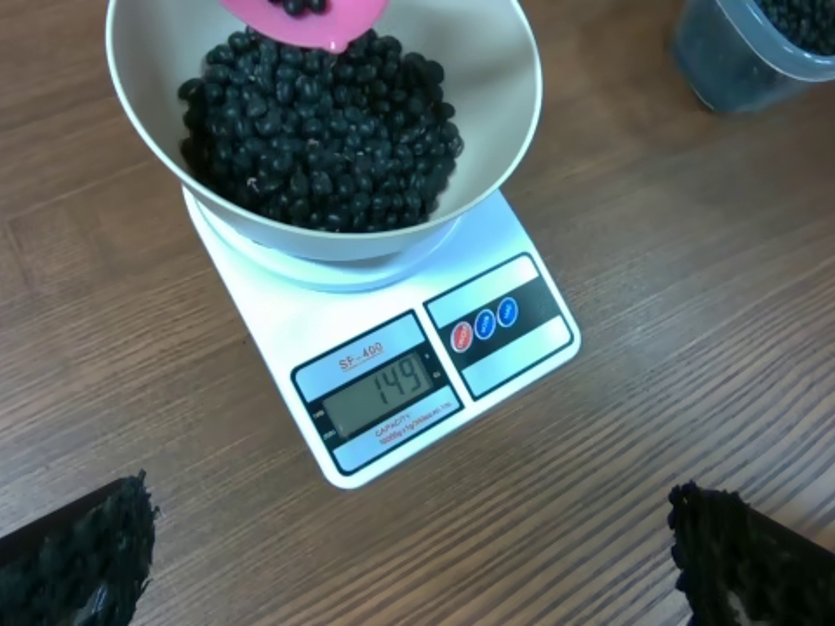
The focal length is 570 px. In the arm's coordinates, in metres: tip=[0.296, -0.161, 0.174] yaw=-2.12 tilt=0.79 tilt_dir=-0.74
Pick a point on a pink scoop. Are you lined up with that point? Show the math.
Pink scoop: at (327, 32)
Where the gripper would land if it went straight down: (352, 503)
Gap right in the image ~ -0.025 m
Gap up in the image ~ 0.158 m
Image right, in the arm's axes = (cos(yaw), sin(yaw)) = (cos(-2.12), sin(-2.12)) = (-0.522, -0.853)
Image up, in the arm's axes = (-sin(yaw), cos(yaw)) = (0.853, -0.522)
Move = gap right * image right + gap up * image up = -0.025 * (-0.522, -0.853) + 0.158 * (0.853, -0.522) = (0.148, -0.061) m
Target = tip + move = (0.296, -0.161) + (0.148, -0.061) = (0.444, -0.222) m
Length of the move = sqrt(0.148**2 + (-0.061)**2) = 0.160 m
Lined up (within 0.02 m)? 0.160 >= 0.02, so no
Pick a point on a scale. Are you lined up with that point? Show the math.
Scale: at (404, 338)
Where the gripper would land if it went straight down: (352, 503)
Gap right in the image ~ 0.019 m
Gap up in the image ~ 0.078 m
Image right, in the arm's axes = (cos(yaw), sin(yaw)) = (cos(-2.12), sin(-2.12)) = (-0.522, -0.853)
Image up, in the arm's axes = (-sin(yaw), cos(yaw)) = (0.853, -0.522)
Move = gap right * image right + gap up * image up = 0.019 * (-0.522, -0.853) + 0.078 * (0.853, -0.522) = (0.057, -0.057) m
Target = tip + move = (0.296, -0.161) + (0.057, -0.057) = (0.353, -0.218) m
Length of the move = sqrt(0.057**2 + (-0.057)**2) = 0.081 m
Lined up (within 0.02 m)? 0.081 >= 0.02, so no
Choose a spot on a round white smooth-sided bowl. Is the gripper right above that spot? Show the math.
Round white smooth-sided bowl: at (470, 33)
Where the gripper would land if it went straight down: (352, 503)
Gap right in the image ~ 0.039 m
Gap up in the image ~ 0.216 m
Image right, in the arm's axes = (cos(yaw), sin(yaw)) = (cos(-2.12), sin(-2.12)) = (-0.522, -0.853)
Image up, in the arm's axes = (-sin(yaw), cos(yaw)) = (0.853, -0.522)
Move = gap right * image right + gap up * image up = 0.039 * (-0.522, -0.853) + 0.216 * (0.853, -0.522) = (0.164, -0.146) m
Target = tip + move = (0.296, -0.161) + (0.164, -0.146) = (0.460, -0.307) m
Length of the move = sqrt(0.164**2 + (-0.146)**2) = 0.220 m
Lined up (within 0.02 m)? 0.220 >= 0.02, so no
